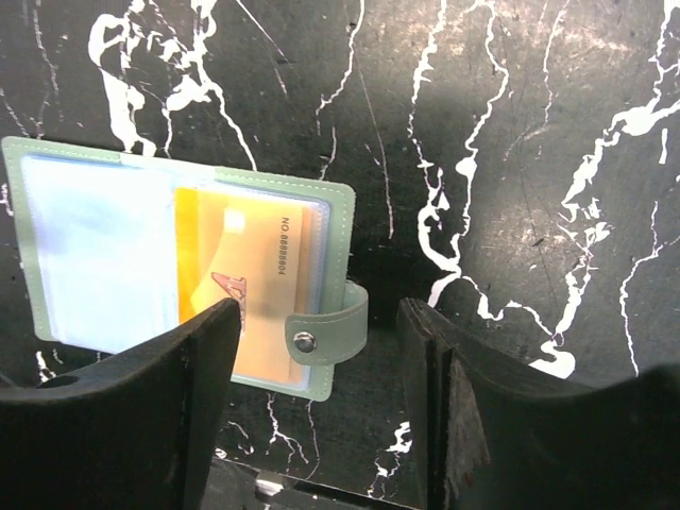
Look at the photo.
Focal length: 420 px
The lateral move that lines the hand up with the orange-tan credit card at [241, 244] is 3.2 cm left.
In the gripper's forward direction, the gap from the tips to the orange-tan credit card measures 3.3 cm.
